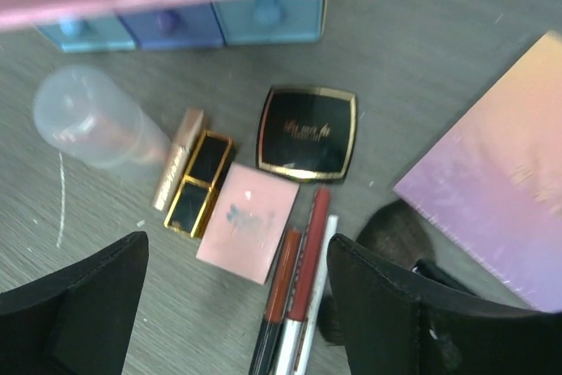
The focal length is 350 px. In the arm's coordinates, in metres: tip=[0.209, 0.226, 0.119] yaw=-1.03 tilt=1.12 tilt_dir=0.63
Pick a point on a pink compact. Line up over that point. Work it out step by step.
Pink compact: pixel (246, 223)
Where the gripper would land: (263, 256)
Error right in the image ≈ -0.011 m
Error up in the image ≈ 0.023 m
Image right, in the arm's axes = (cos(yaw), sin(yaw)) = (cos(-1.03), sin(-1.03)) = (0.515, -0.857)
Image up, in the arm's axes = (-sin(yaw), cos(yaw)) = (0.857, 0.515)
Move = error right · image right + error up · image up = -0.011 · (0.515, -0.857) + 0.023 · (0.857, 0.515) = (0.014, 0.021) m
Target = tip + move = (0.209, 0.226) + (0.014, 0.021) = (0.223, 0.247) m
Length of the move = √(0.014² + 0.021²) = 0.025 m
Lined up before moving (within 0.02 m)? 0.025 ≥ 0.02, so no
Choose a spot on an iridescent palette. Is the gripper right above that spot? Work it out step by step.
Iridescent palette: pixel (510, 195)
Where the gripper would land: (263, 256)
Error right in the image ≈ 0.163 m
Error up in the image ≈ 0.036 m
Image right, in the arm's axes = (cos(yaw), sin(yaw)) = (cos(-1.03), sin(-1.03)) = (0.515, -0.857)
Image up, in the arm's axes = (-sin(yaw), cos(yaw)) = (0.857, 0.515)
Move = error right · image right + error up · image up = 0.163 · (0.515, -0.857) + 0.036 · (0.857, 0.515) = (0.115, -0.121) m
Target = tip + move = (0.209, 0.226) + (0.115, -0.121) = (0.324, 0.105) m
Length of the move = √(0.115² + (-0.121)²) = 0.167 m
Lined up (within 0.02 m)? 0.167 ≥ 0.02, so no
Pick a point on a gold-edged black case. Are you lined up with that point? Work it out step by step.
Gold-edged black case: pixel (198, 182)
Where the gripper would land: (263, 256)
Error right in the image ≈ -0.043 m
Error up in the image ≈ 0.051 m
Image right, in the arm's axes = (cos(yaw), sin(yaw)) = (cos(-1.03), sin(-1.03)) = (0.515, -0.857)
Image up, in the arm's axes = (-sin(yaw), cos(yaw)) = (0.857, 0.515)
Move = error right · image right + error up · image up = -0.043 · (0.515, -0.857) + 0.051 · (0.857, 0.515) = (0.022, 0.063) m
Target = tip + move = (0.209, 0.226) + (0.022, 0.063) = (0.231, 0.289) m
Length of the move = √(0.022² + 0.063²) = 0.067 m
Lined up (within 0.02 m)? 0.067 ≥ 0.02, so no
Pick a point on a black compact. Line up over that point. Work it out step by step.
Black compact: pixel (307, 132)
Where the gripper would land: (263, 256)
Error right in the image ≈ 0.034 m
Error up in the image ≈ 0.082 m
Image right, in the arm's axes = (cos(yaw), sin(yaw)) = (cos(-1.03), sin(-1.03)) = (0.515, -0.857)
Image up, in the arm's axes = (-sin(yaw), cos(yaw)) = (0.857, 0.515)
Move = error right · image right + error up · image up = 0.034 · (0.515, -0.857) + 0.082 · (0.857, 0.515) = (0.088, 0.013) m
Target = tip + move = (0.209, 0.226) + (0.088, 0.013) = (0.297, 0.239) m
Length of the move = √(0.088² + 0.013²) = 0.089 m
Lined up before moving (within 0.02 m)? 0.089 ≥ 0.02, so no
